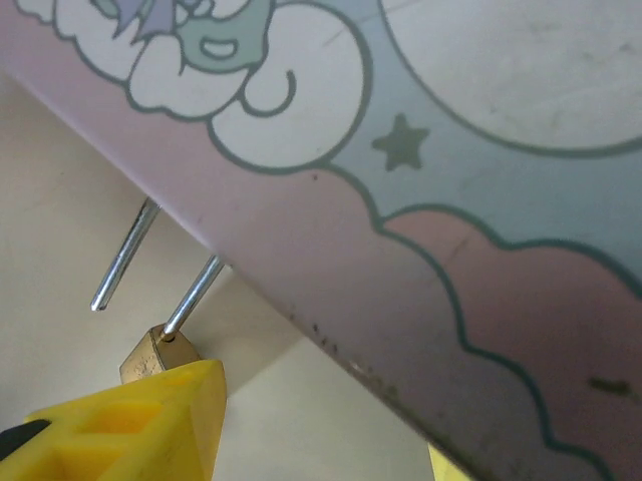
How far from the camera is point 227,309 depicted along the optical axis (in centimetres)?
13.0

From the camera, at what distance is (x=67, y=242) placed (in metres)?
0.16

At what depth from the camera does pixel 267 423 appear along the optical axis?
0.391 ft

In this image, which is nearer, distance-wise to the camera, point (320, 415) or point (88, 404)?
point (88, 404)

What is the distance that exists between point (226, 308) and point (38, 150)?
0.12 m

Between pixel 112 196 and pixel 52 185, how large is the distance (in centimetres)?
3.7

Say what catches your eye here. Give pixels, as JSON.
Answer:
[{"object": "box wall", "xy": [451, 252]}]

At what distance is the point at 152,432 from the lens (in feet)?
0.20

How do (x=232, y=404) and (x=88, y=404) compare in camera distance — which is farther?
(x=232, y=404)

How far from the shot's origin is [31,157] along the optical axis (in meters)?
0.18

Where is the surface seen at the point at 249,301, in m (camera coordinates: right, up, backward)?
(-0.022, -0.020, -0.127)

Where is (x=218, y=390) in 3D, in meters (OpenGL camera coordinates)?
(-0.023, -0.035, -0.089)

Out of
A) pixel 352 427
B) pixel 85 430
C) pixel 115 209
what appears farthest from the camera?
pixel 115 209

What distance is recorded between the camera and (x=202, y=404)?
7.8 cm

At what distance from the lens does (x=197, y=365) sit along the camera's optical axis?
0.09 meters

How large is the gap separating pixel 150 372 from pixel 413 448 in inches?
3.16

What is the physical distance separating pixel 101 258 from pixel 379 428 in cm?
12.0

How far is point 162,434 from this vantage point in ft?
0.20
